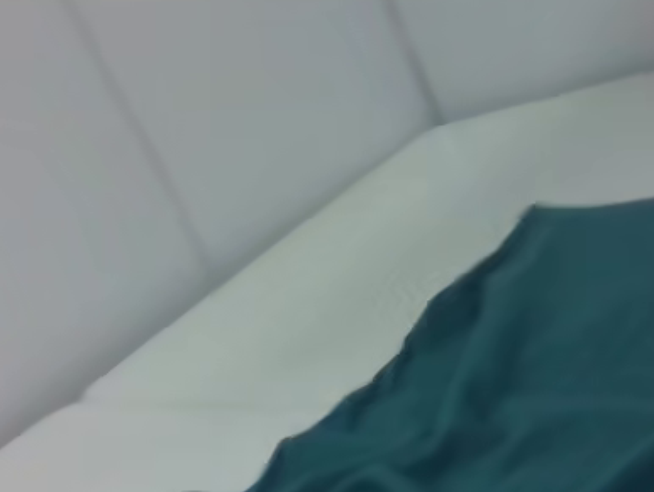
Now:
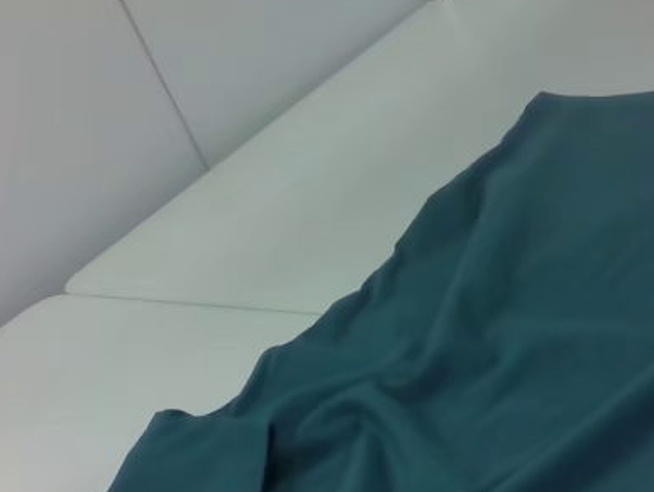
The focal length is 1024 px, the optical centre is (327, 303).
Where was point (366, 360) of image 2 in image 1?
[379, 444]
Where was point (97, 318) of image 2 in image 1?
[113, 421]
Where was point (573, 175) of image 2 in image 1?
[568, 274]
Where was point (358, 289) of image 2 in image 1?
[369, 382]
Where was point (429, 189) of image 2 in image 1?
[430, 293]
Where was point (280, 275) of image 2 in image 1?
[292, 374]
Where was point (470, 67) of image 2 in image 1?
[466, 185]
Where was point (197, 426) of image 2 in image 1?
out of view
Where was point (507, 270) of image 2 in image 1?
[510, 358]
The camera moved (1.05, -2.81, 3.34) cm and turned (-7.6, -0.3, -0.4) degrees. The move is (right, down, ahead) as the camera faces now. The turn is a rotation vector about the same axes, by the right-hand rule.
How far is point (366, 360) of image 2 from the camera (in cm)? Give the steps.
In image 1: (379, 444)
Lens distortion: small
Corrected for the turn = (379, 444) rotated by (7.6, 0.3, 0.4) degrees = (383, 308)
Parallax in y = 308 − 360 = -52 px
Pixels from centre = 308 − 303 = 5 px
Depth = (focal length × move down − pixels from centre × move ahead) ÷ parallax = (1024 × (-2.81) − 5 × 3.34) ÷ (-52) = (-2877.44 − 16.7) ÷ (-52) = -2894.14 ÷ (-52) = 55.7 cm
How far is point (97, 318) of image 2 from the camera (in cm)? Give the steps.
In image 1: (113, 421)
Lens distortion: small
Corrected for the turn = (113, 421) rotated by (7.6, 0.3, 0.4) degrees = (120, 283)
Parallax in y = 283 − 318 = -35 px
Pixels from centre = 283 − 303 = -20 px
Depth = (focal length × move down − pixels from centre × move ahead) ÷ parallax = (1024 × (-2.81) − (-20) × 3.34) ÷ (-35) = (-2877.44 − (-66.8)) ÷ (-35) = -2810.64 ÷ (-35) = 80.3 cm
